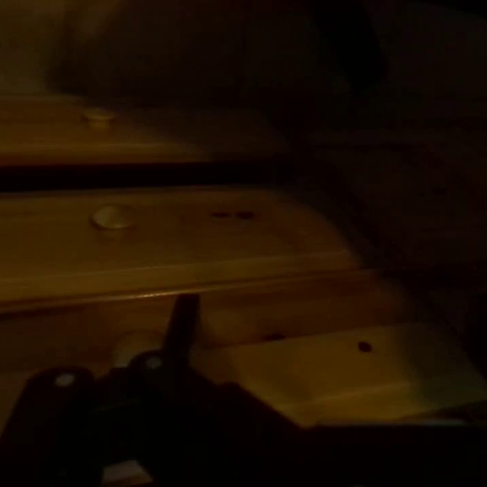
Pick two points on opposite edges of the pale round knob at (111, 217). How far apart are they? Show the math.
Physical size ~ 4.7 cm
Edge pixels: (90, 217), (135, 217)
Size in the image = 135 - 90 = 45 px
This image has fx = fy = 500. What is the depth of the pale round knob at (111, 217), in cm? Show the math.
Distance = focal length * physical size / size in the image = 500 * 4.7 / 45 = 52.2 cm
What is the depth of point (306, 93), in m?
0.971
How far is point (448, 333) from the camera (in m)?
0.428
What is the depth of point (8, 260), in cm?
45.7
